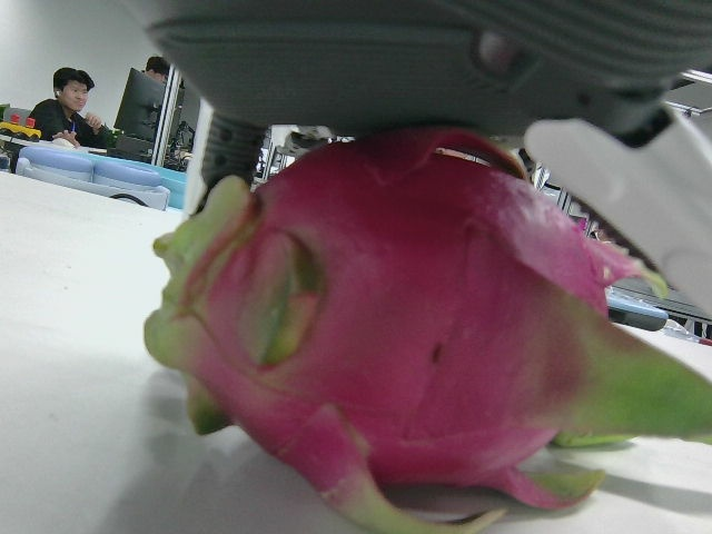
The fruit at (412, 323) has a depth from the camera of 4.2 in.
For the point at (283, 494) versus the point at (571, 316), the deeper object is the point at (283, 494).
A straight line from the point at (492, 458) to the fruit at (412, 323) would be 1.5 in long.
